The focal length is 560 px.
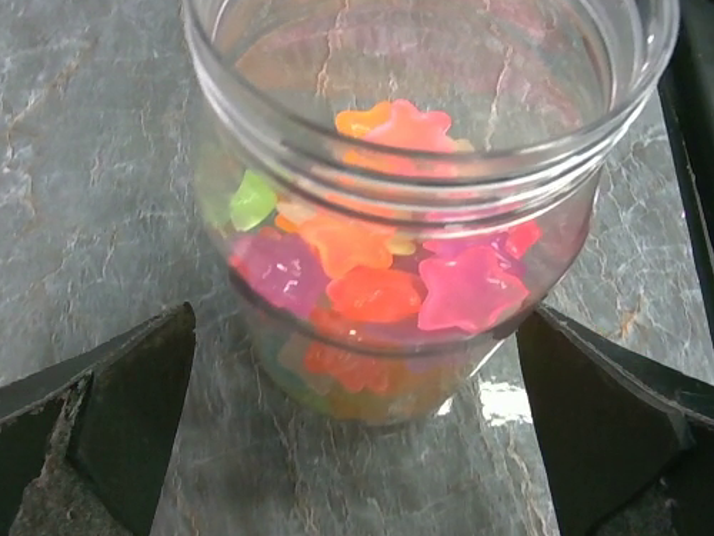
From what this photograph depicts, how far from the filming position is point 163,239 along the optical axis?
191 millimetres

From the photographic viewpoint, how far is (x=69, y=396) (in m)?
0.088

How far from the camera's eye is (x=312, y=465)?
0.537ft

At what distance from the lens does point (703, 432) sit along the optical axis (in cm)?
7.0

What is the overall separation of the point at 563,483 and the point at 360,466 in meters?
0.063

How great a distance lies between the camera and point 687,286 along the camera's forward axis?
19.4cm

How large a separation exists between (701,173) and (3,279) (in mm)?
259

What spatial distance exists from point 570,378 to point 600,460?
0.018m

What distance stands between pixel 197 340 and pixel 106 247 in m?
0.047

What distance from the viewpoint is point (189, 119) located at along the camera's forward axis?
0.212 meters

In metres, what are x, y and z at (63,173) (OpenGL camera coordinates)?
(-0.105, 0.034, -0.200)

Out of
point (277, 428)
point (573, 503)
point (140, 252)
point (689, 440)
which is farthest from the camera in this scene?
point (140, 252)

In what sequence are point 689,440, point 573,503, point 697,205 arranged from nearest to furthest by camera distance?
point 689,440
point 573,503
point 697,205

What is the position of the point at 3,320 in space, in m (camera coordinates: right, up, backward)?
(-0.111, -0.017, -0.177)

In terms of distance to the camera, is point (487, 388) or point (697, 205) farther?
point (697, 205)

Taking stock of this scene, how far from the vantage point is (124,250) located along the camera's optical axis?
18.9 centimetres

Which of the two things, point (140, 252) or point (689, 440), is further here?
point (140, 252)

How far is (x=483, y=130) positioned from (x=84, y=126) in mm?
152

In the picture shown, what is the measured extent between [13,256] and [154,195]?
4.9 cm

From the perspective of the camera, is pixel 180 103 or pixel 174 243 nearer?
pixel 174 243

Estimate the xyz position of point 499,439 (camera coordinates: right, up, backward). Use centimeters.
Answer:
(4.3, -5.1, -16.9)

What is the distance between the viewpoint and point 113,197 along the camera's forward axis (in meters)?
0.197

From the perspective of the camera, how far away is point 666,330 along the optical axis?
0.187 meters
